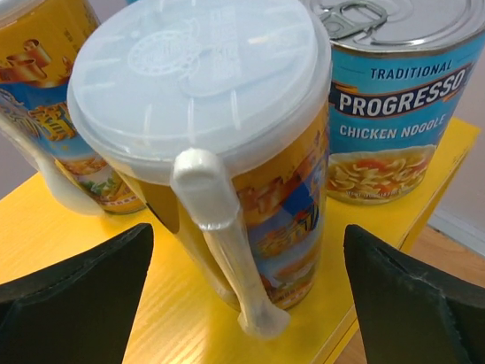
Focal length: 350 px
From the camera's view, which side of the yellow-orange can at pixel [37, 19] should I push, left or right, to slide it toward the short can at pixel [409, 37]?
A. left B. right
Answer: A
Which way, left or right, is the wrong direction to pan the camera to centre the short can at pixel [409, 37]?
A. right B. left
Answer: B
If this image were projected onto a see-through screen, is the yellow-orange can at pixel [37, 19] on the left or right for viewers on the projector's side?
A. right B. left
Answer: B
